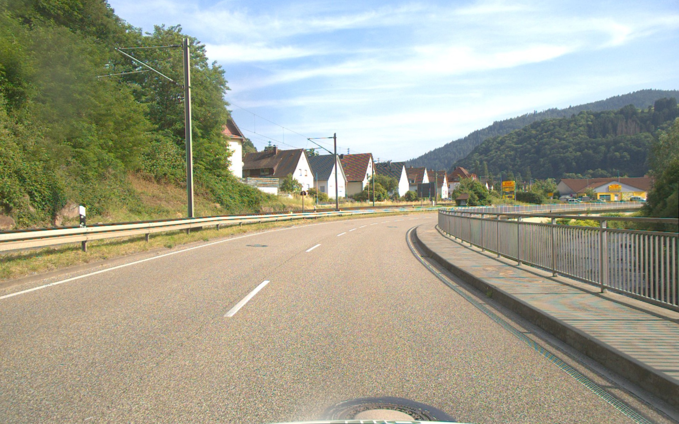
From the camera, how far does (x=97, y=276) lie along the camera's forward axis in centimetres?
1167

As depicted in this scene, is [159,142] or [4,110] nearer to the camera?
[4,110]

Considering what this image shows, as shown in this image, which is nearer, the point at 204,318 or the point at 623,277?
the point at 204,318

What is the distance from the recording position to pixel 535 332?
7250 millimetres

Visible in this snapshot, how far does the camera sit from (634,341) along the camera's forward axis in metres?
6.00

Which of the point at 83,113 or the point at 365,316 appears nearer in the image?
the point at 365,316

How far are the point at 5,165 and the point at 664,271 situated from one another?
24.6m

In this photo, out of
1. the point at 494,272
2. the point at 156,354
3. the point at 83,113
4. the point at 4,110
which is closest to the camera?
the point at 156,354

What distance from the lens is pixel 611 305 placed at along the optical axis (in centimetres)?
793

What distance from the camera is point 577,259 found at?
10.4 m

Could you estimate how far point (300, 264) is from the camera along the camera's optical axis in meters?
15.2

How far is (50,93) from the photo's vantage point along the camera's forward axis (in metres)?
30.0

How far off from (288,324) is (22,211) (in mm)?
20995

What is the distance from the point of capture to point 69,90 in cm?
2986

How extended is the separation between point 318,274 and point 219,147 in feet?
129

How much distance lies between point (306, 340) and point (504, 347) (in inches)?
87.9

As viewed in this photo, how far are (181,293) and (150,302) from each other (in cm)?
100

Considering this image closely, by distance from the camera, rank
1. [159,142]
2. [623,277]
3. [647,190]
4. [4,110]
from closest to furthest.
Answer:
[623,277] → [4,110] → [159,142] → [647,190]

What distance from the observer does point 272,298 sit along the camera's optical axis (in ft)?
31.2

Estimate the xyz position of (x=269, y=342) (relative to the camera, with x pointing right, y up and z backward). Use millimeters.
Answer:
(-843, -1431, -6397)

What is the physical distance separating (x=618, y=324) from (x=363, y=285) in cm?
542

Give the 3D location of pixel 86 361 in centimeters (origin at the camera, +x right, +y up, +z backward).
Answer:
(-249, -141, -549)

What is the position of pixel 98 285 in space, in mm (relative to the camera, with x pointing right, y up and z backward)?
(-4565, -1354, -10564)
